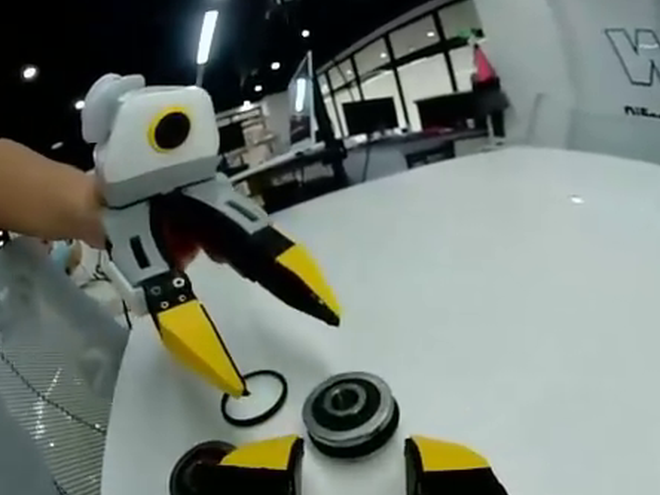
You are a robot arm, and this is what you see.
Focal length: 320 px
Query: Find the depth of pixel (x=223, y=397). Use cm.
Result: 17.0 cm
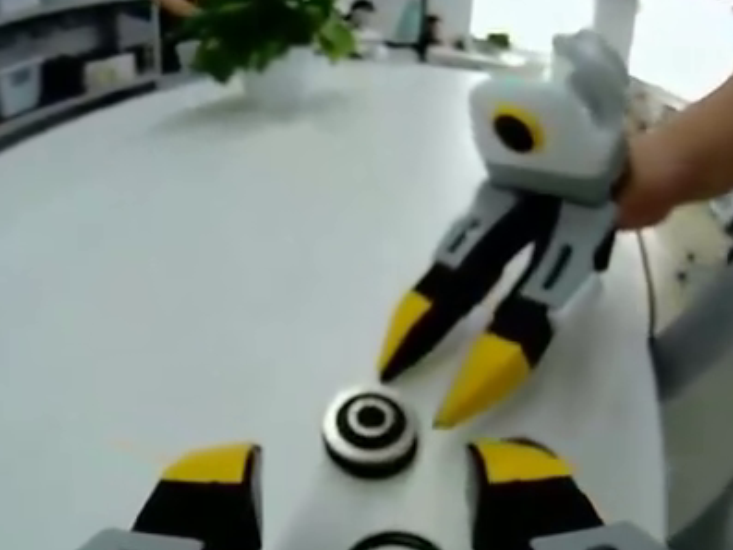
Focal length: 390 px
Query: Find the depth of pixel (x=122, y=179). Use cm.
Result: 42.0 cm
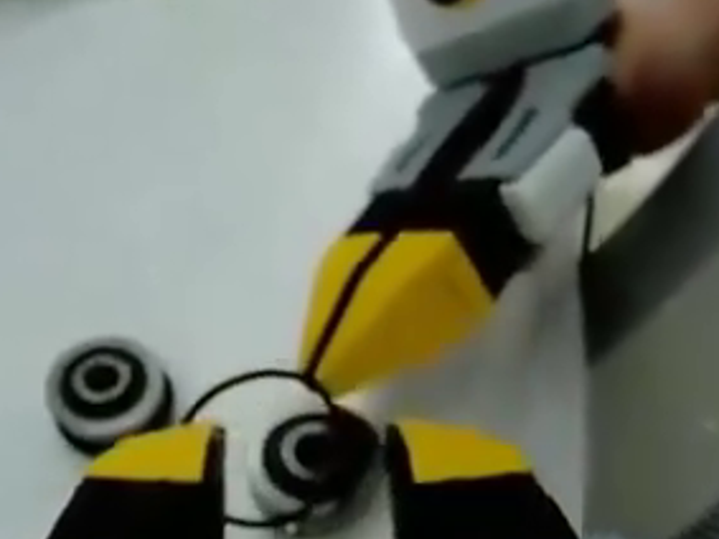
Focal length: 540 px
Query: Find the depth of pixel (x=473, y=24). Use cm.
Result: 17.0 cm
